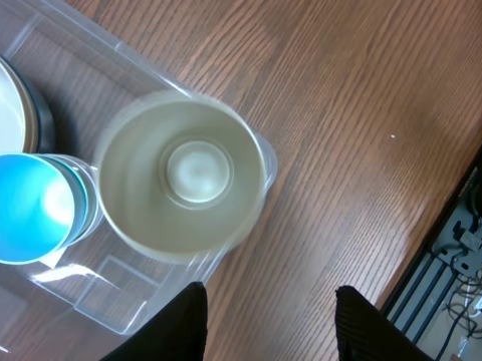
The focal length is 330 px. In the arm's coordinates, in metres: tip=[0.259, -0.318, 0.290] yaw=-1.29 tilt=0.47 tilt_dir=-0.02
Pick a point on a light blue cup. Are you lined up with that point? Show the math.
Light blue cup: pixel (21, 200)
Where the gripper would land: (235, 207)
Gap right in the picture ≈ -0.170 m
Gap up in the picture ≈ 0.016 m
Picture right, in the arm's axes = (cos(yaw), sin(yaw)) = (cos(-1.29), sin(-1.29)) = (0.277, -0.961)
Picture up, in the arm's axes = (-sin(yaw), cos(yaw)) = (0.961, 0.277)
Move = gap right × picture right + gap up × picture up = -0.170 × (0.277, -0.961) + 0.016 × (0.961, 0.277) = (-0.032, 0.168) m
Target = tip + move = (0.259, -0.318) + (-0.032, 0.168) = (0.227, -0.150) m
Length of the move = √((-0.032)² + 0.168²) = 0.171 m
Lined up (within 0.02 m)? 0.171 ≥ 0.02, so no
